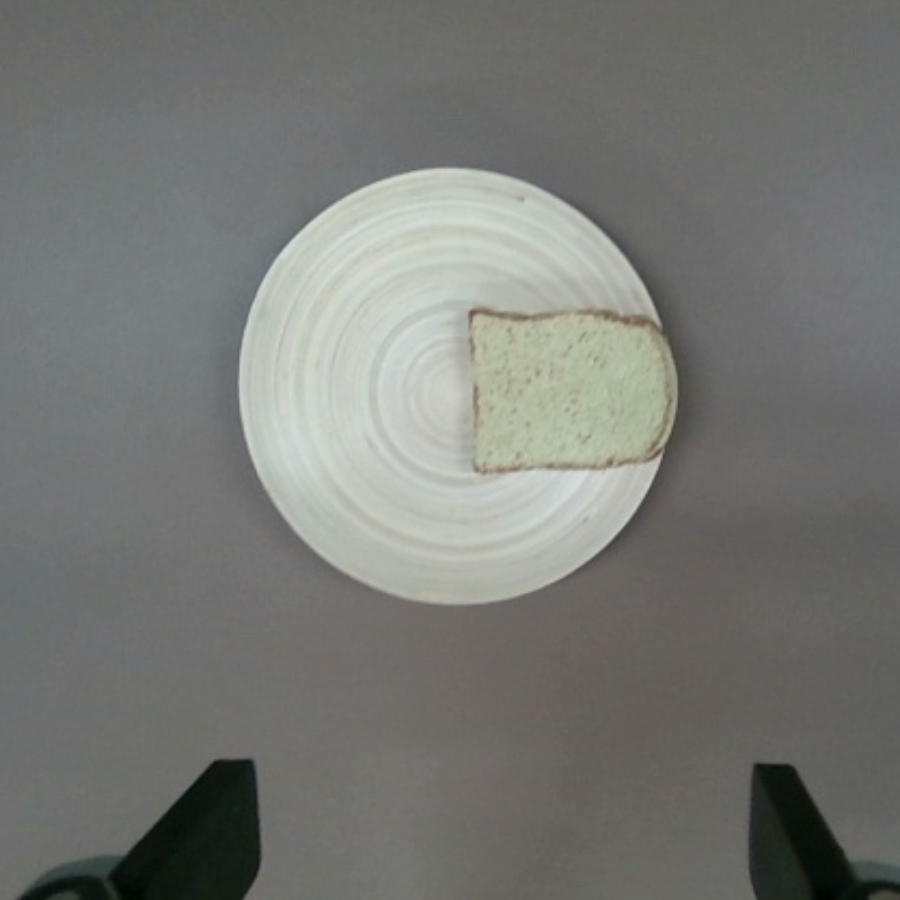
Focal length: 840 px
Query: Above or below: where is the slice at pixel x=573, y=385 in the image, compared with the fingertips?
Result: Above.
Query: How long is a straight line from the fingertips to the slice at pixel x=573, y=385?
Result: Around 17.2 inches.
